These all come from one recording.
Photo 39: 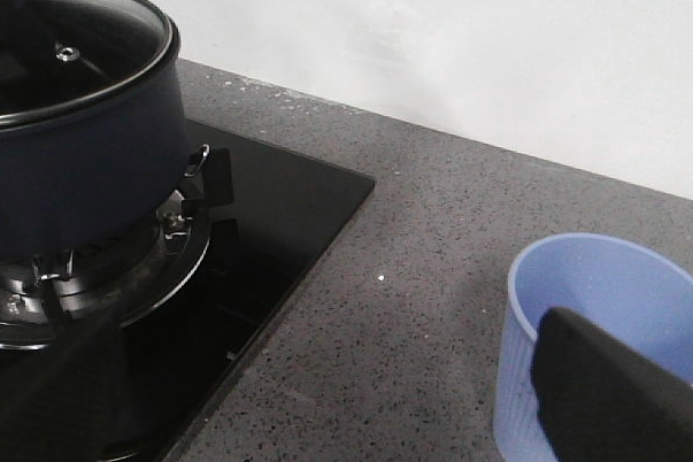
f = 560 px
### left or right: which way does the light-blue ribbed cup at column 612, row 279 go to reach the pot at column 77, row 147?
Left.

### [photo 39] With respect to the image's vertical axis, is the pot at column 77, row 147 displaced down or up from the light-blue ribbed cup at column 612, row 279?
Up.

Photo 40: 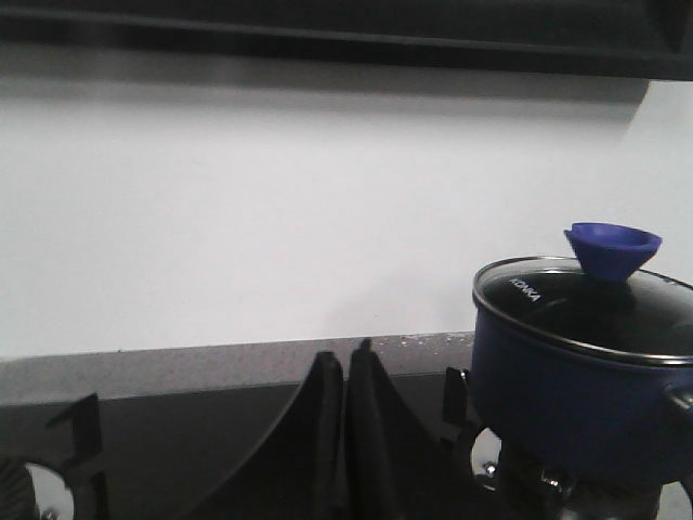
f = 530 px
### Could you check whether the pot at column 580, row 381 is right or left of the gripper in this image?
Right.

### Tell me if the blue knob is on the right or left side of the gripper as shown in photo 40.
Right.

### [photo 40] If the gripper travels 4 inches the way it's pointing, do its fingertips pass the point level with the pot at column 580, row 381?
No.

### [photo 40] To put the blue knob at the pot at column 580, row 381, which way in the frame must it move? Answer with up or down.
Down.

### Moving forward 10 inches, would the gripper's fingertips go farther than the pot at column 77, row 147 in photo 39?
Yes.

